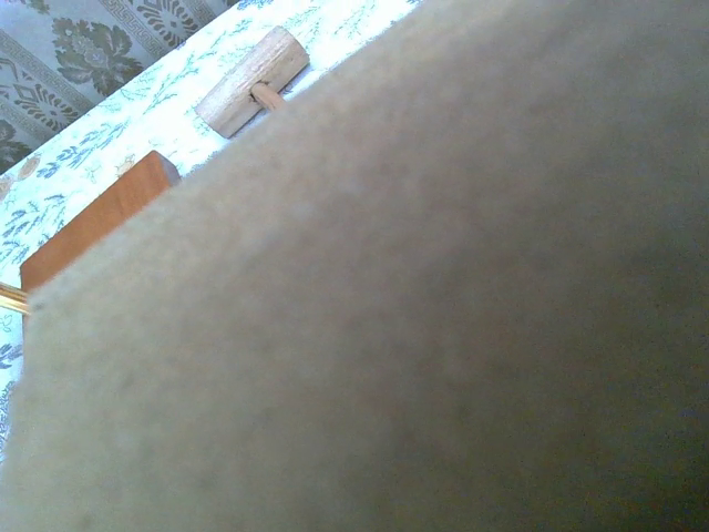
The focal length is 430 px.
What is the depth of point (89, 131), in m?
0.36
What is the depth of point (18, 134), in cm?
39.8
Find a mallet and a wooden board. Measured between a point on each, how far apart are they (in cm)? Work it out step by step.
Mallet: pixel (252, 85), depth: about 25.1 cm
Wooden board: pixel (153, 174), depth: about 25.9 cm
Gap across the image: about 7.9 cm
Depth gap = 25.9 - 25.1 = 0.8 cm
Total distance = sqrt(gap across the image^2 + depth gap^2) = sqrt(7.9^2 + 0.8^2) = 7.9 cm
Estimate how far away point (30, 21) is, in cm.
33.4
